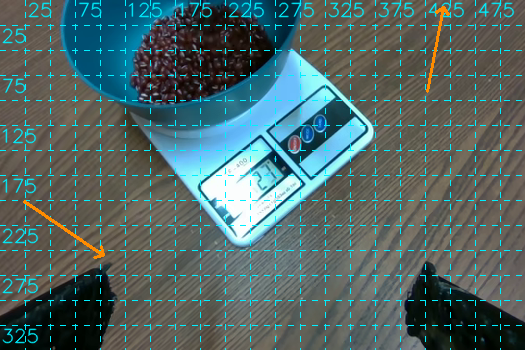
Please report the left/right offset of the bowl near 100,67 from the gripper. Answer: Left: 12.3 cm.
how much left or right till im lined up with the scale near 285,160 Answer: Right: 1.6 cm.
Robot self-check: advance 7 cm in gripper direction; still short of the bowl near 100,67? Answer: Yes.
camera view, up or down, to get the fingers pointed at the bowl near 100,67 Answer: Up.
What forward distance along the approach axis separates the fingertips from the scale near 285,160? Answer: 16.7 cm.
